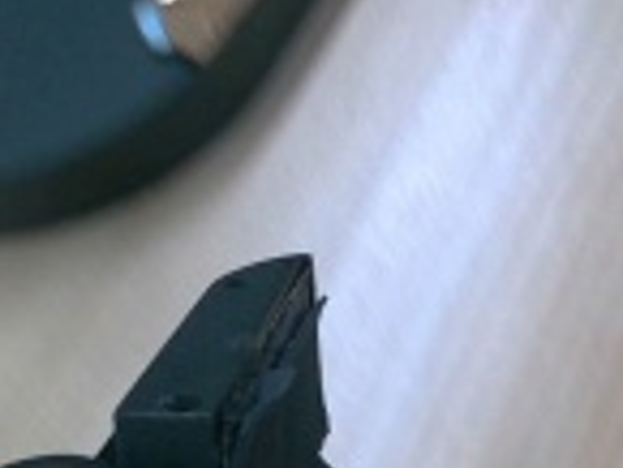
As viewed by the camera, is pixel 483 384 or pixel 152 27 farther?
pixel 152 27

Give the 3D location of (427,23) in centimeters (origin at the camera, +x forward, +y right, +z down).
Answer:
(23.6, 3.0, -5.2)

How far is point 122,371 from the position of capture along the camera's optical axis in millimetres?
216

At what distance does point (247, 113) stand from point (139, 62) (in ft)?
0.097

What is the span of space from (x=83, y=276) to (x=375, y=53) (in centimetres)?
8.7

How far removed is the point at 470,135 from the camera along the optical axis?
22.4 centimetres

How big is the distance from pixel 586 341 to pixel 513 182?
42 mm

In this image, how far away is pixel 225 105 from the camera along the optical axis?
226 mm

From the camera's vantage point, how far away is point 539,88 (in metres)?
0.225

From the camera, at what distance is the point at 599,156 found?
0.710ft

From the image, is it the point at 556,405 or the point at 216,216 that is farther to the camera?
the point at 216,216

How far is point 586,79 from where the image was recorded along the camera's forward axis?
0.224 meters

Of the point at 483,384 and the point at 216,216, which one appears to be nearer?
the point at 483,384

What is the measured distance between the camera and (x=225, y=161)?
231 millimetres

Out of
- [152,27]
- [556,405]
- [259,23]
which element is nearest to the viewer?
[556,405]

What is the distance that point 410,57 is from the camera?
0.766ft

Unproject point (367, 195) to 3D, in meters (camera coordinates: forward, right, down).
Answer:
(0.222, 0.014, -0.009)

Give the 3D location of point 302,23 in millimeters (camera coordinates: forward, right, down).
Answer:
(242, -1, -51)

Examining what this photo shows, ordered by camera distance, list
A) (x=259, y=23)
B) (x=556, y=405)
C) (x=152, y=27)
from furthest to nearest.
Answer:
1. (x=152, y=27)
2. (x=259, y=23)
3. (x=556, y=405)

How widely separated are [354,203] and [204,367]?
0.138 meters

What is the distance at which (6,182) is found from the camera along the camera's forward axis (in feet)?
0.683

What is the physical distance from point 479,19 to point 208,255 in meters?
0.088

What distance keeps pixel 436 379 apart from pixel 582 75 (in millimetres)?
83
